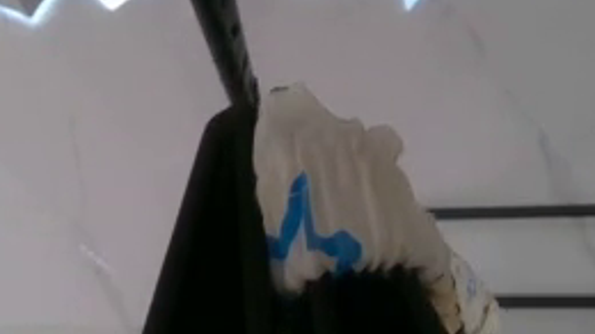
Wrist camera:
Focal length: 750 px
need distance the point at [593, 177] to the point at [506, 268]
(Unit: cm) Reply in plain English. It comes to 21cm.
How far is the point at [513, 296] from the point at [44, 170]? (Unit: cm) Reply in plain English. I get 81cm.
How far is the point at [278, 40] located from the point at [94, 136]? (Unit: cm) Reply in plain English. Straight line: 38cm.
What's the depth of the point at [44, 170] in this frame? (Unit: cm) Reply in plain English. Approximately 131cm.
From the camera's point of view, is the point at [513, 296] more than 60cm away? yes
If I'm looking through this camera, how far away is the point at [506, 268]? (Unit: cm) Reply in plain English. Roughly 118cm from the viewpoint.
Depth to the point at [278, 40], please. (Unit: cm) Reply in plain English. Roughly 138cm.
